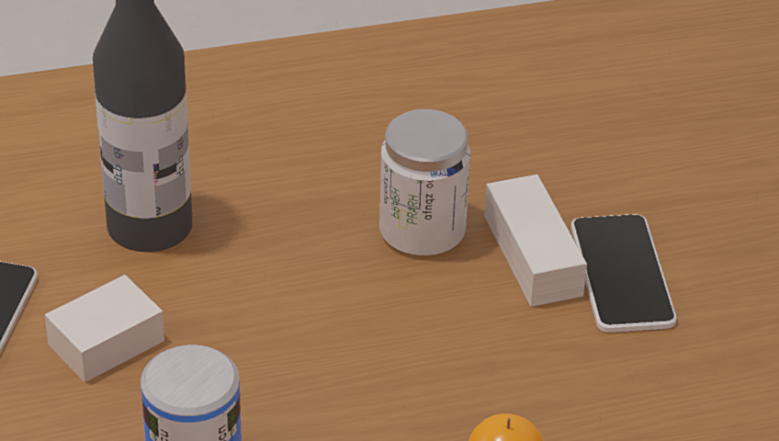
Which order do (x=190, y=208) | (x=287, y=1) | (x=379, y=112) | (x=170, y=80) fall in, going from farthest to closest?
1. (x=287, y=1)
2. (x=379, y=112)
3. (x=190, y=208)
4. (x=170, y=80)

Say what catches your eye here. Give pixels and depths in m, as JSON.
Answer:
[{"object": "jar", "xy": [424, 182], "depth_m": 1.837}]

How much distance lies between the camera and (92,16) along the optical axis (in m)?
3.211

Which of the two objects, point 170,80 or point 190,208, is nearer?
point 170,80

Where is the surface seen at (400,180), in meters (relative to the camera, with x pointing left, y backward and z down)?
(-0.009, -1.845, -0.034)

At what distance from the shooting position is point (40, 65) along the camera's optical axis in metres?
3.119

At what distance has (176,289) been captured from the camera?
186.1 centimetres

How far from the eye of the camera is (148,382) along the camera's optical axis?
1.625 metres

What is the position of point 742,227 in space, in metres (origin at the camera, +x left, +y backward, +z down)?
(-0.316, -1.939, 0.006)

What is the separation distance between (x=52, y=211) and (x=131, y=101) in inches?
7.66

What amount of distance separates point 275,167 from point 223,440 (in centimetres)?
40.8

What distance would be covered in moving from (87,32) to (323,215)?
4.358 feet

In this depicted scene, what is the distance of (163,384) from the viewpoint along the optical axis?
1624mm

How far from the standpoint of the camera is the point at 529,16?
217.0 centimetres

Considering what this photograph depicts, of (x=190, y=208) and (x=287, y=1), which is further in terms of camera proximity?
(x=287, y=1)

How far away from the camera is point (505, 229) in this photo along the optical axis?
1.884 metres

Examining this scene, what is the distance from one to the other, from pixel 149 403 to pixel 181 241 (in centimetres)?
31.2

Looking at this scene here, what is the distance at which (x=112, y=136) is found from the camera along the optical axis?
181.8 cm
